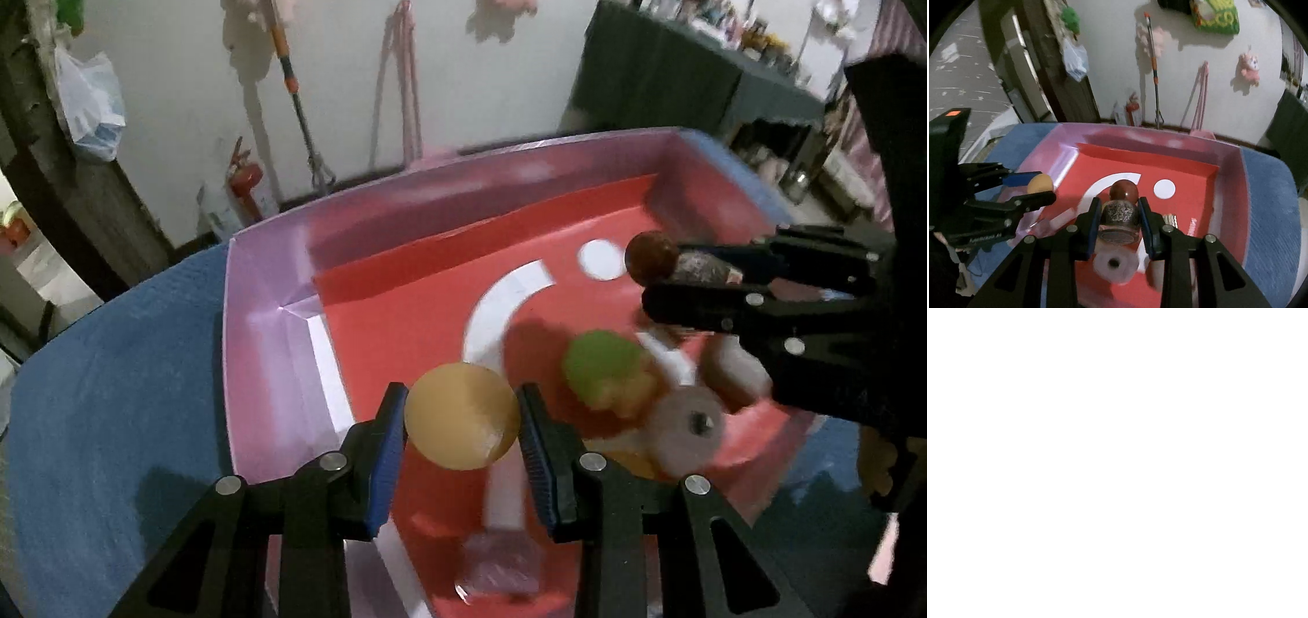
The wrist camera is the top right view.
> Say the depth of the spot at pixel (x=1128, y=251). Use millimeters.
146 millimeters
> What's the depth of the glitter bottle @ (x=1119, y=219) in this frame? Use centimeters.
9.4 centimeters
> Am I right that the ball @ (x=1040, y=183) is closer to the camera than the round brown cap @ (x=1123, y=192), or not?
no
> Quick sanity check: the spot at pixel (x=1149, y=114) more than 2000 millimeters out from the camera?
no
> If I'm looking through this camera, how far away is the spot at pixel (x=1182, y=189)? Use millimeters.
198 millimeters
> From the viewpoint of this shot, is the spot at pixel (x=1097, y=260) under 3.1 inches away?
no
